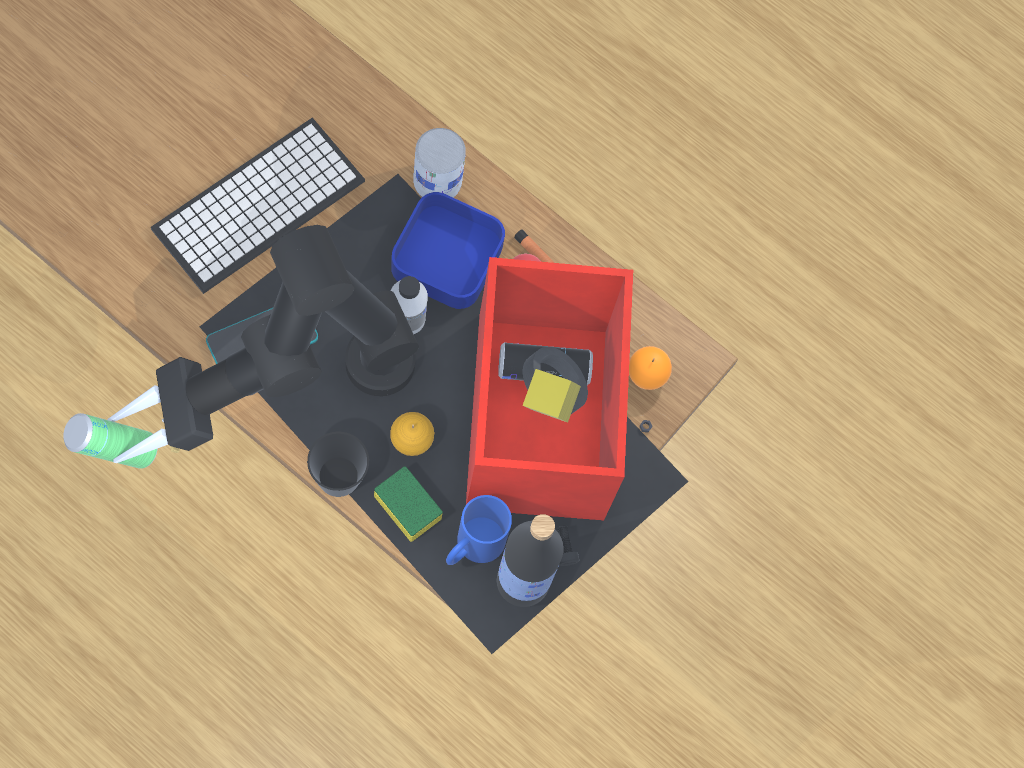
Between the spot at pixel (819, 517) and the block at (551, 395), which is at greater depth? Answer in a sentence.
The spot at pixel (819, 517), it's more distant.
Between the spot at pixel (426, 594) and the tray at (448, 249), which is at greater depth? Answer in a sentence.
The spot at pixel (426, 594), it's more distant.
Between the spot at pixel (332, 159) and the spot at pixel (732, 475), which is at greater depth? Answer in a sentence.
The spot at pixel (732, 475), it's more distant.
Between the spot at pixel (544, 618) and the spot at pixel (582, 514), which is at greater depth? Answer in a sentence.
The spot at pixel (544, 618), it's more distant.
